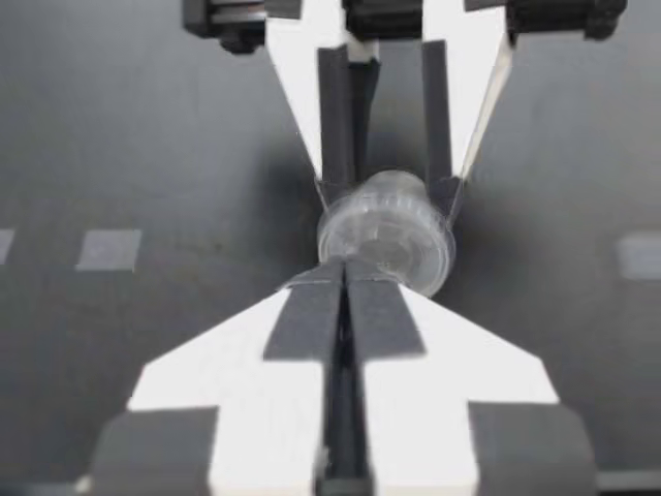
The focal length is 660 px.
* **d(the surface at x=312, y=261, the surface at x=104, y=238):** 9 centimetres
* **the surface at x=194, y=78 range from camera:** 32 centimetres
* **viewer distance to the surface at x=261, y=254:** 27 centimetres
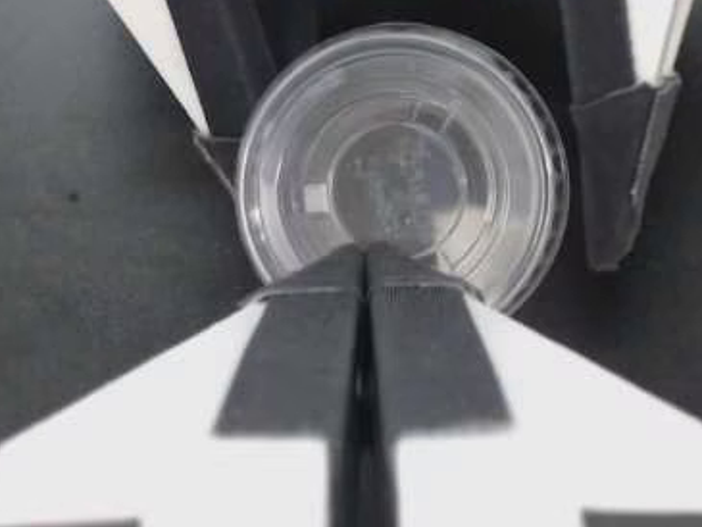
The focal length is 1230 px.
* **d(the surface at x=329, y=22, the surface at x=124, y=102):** 4 centimetres
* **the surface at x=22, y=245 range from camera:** 22 centimetres
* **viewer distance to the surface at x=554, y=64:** 21 centimetres
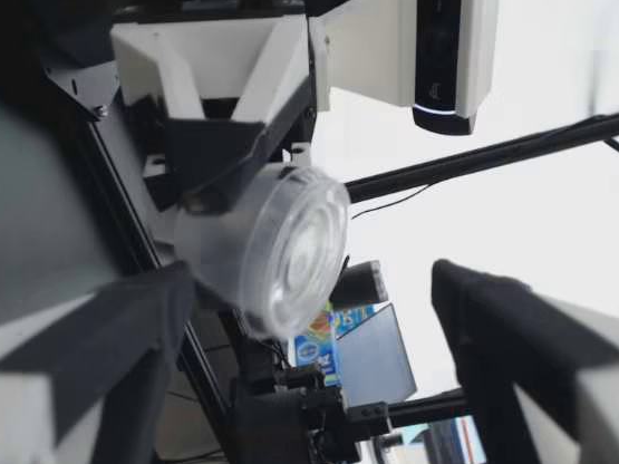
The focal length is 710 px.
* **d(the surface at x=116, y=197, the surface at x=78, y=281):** 9 centimetres
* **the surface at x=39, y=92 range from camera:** 50 centimetres
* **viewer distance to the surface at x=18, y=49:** 48 centimetres
